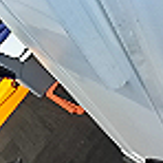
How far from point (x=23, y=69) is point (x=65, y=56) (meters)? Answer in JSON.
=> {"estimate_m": 1.220}
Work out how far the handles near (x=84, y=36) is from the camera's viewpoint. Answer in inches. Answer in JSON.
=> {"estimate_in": 10.1}
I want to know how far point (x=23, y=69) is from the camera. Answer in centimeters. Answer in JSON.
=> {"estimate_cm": 156.8}
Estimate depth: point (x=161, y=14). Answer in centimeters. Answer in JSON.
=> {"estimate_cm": 18.2}
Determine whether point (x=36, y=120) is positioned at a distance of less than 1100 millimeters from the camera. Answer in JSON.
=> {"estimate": false}
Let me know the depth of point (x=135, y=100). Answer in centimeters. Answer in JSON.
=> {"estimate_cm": 39.0}
